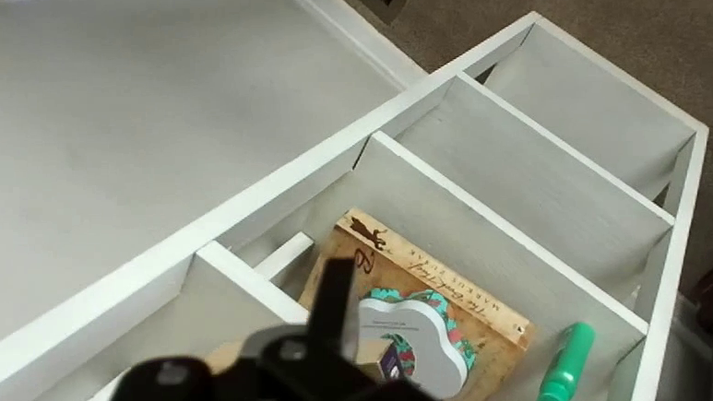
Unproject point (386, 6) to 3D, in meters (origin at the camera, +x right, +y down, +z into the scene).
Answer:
(0.059, -0.370, 1.291)

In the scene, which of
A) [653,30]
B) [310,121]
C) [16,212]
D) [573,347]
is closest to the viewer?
[573,347]

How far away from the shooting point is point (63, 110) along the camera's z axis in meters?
0.757

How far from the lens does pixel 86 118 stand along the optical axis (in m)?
0.764

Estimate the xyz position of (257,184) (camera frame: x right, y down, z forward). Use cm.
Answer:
(-7.1, -1.1, 50.2)

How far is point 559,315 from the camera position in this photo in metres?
0.588

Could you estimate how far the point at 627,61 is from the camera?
108.6 cm

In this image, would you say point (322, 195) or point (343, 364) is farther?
point (322, 195)

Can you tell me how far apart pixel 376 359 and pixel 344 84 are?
0.614 metres

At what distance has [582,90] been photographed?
3.501ft

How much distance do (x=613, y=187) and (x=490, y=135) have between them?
6.11 inches

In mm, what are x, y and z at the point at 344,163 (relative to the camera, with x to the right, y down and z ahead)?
(-10, -33, 612)

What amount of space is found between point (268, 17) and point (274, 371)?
1083mm

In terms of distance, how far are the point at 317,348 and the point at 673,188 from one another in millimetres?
889

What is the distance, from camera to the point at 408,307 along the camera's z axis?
1.838 ft

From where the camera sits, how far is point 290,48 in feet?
3.593

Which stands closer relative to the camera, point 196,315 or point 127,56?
point 196,315

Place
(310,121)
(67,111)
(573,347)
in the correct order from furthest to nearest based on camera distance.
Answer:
(310,121) → (67,111) → (573,347)

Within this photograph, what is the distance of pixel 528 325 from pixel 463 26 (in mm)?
764

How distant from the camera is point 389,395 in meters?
0.096

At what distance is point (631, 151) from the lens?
1054 mm

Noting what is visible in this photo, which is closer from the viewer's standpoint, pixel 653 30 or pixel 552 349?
pixel 552 349

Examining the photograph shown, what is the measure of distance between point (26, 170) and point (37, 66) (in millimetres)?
165
